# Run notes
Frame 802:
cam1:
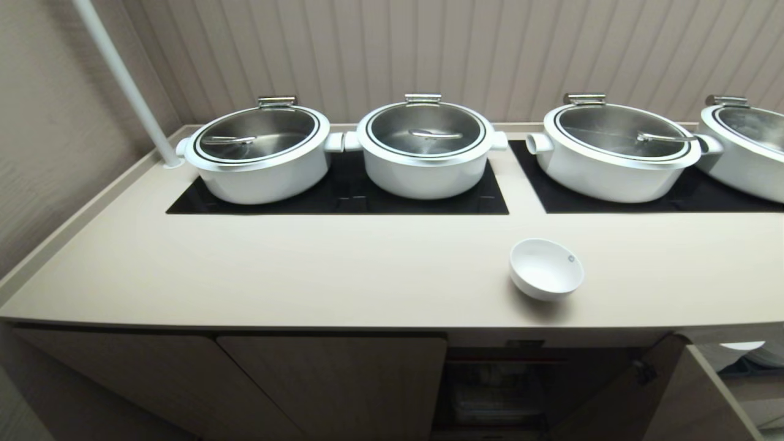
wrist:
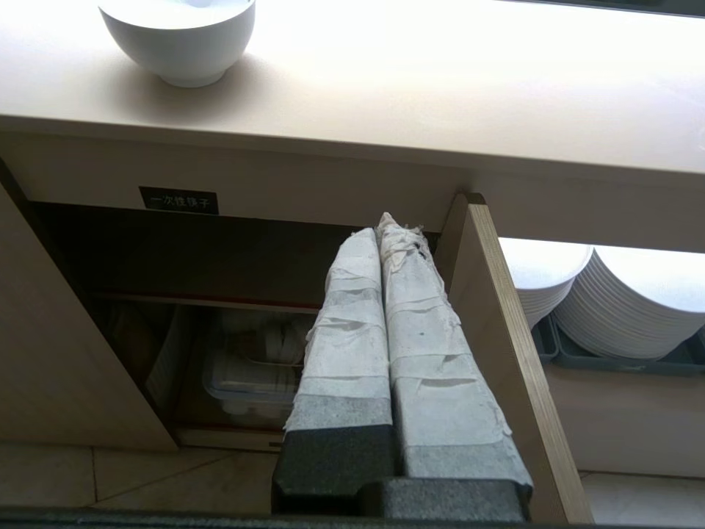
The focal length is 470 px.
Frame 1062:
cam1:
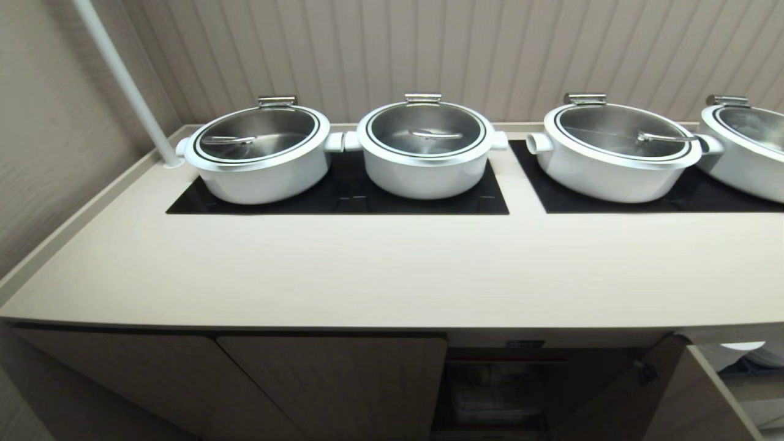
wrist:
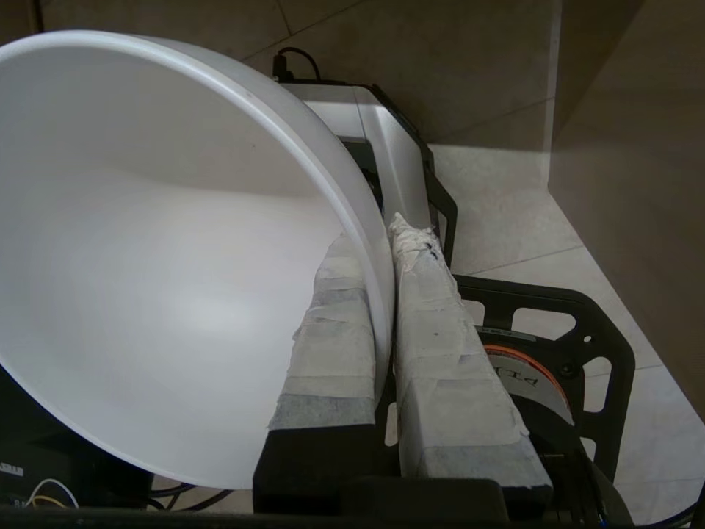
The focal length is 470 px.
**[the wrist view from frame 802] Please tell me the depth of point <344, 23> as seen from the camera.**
43.9 centimeters

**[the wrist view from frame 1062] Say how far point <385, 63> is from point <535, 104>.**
32.2 centimeters

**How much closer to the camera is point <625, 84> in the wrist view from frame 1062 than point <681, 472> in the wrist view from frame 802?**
64.6 centimeters

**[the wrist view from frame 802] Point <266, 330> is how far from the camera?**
90.1 centimeters

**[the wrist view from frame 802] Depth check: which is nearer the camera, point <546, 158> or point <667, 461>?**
Point <546, 158>

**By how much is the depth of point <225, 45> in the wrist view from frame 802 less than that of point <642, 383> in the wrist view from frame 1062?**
76.5 centimeters

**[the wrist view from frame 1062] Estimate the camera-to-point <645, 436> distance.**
114.8 centimeters

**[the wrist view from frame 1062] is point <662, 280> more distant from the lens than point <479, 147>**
No

